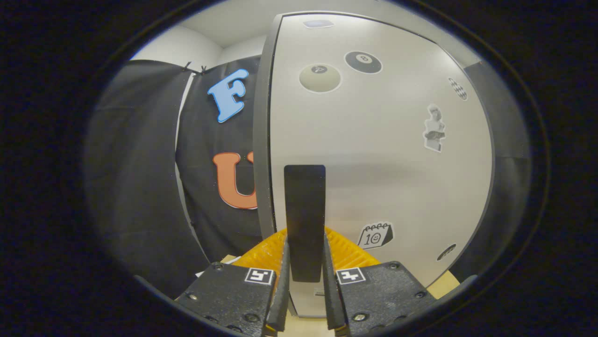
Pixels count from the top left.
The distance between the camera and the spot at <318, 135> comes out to 5.9 inches.
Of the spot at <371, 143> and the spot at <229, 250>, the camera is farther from the spot at <229, 250>.
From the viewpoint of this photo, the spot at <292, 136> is 6.0 inches away.
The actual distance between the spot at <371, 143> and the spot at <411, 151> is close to 2.1 inches.
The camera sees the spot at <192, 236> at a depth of 25.2 inches.
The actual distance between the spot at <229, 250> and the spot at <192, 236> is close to 10.7 inches.
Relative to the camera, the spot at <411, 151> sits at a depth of 5.4 inches.
